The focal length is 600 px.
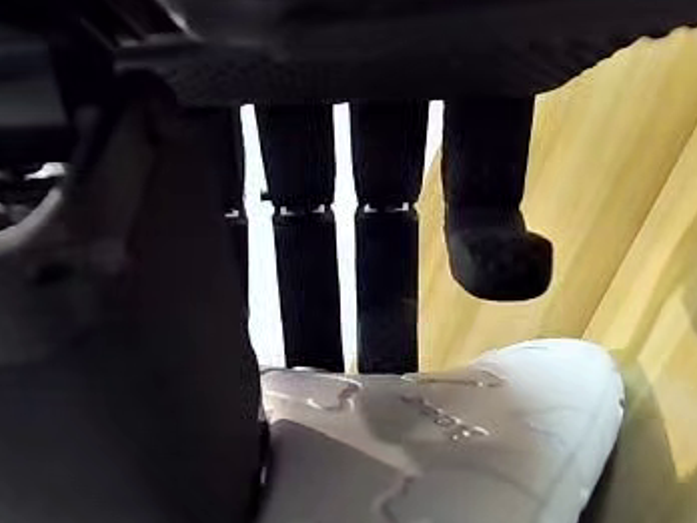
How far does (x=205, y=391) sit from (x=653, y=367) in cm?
10.0

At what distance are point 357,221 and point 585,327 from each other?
0.321ft

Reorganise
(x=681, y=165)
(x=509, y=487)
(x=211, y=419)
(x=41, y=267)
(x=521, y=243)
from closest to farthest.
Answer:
(x=41, y=267) → (x=211, y=419) → (x=509, y=487) → (x=521, y=243) → (x=681, y=165)

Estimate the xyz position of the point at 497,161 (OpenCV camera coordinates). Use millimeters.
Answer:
(28, -19, 114)

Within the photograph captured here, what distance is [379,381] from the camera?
0.113 meters

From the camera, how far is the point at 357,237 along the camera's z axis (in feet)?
0.436

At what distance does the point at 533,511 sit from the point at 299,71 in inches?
2.86

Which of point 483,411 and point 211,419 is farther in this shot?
point 483,411

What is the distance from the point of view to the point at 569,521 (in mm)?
97

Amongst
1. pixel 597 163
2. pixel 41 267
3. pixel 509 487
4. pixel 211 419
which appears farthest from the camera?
pixel 597 163

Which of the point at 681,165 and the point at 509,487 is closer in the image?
the point at 509,487

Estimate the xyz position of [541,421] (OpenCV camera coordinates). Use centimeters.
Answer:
(3.4, 2.9, 10.8)

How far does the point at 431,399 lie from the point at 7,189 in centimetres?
8.0

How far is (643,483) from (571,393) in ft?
0.062

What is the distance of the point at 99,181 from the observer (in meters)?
0.048

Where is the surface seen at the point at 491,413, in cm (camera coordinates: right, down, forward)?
(2.6, 2.7, 10.8)

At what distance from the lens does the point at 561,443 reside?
10.5 centimetres

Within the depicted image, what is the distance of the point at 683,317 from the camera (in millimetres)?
124

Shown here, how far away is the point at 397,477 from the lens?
0.303 feet

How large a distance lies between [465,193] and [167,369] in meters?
0.079

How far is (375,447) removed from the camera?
0.316 feet

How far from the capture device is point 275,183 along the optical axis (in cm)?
12.2

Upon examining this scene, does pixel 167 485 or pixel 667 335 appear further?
pixel 667 335
